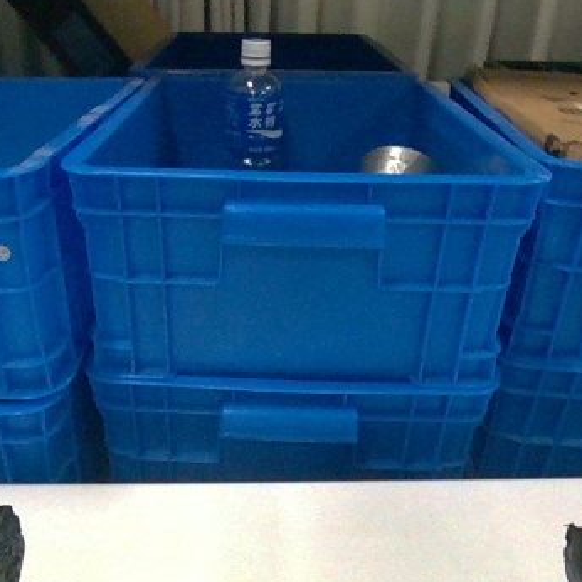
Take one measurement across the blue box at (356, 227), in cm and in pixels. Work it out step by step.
Physical size ≈ 28.8 cm
Opposite edges: (84, 227), (527, 227)
Apparent size = 527 − 84 = 443 px
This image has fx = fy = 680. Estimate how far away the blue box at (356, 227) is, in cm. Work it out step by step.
Depth = focal length × physical size ÷ apparent size = 680 × 28.8 ÷ 443 = 44.2 cm
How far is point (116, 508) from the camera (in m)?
0.46
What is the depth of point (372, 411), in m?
0.51
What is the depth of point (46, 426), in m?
0.48
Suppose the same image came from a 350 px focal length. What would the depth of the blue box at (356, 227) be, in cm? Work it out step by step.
Depth = focal length × physical size ÷ apparent size = 350 × 28.8 ÷ 443 = 22.8 cm
